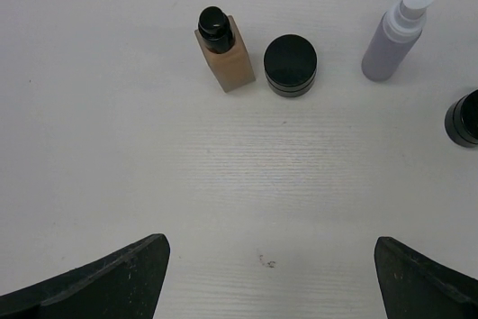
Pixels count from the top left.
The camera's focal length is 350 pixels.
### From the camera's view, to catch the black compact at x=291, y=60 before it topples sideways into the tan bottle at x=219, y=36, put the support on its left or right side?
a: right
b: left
b

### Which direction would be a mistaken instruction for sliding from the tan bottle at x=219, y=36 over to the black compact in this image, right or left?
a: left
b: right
a

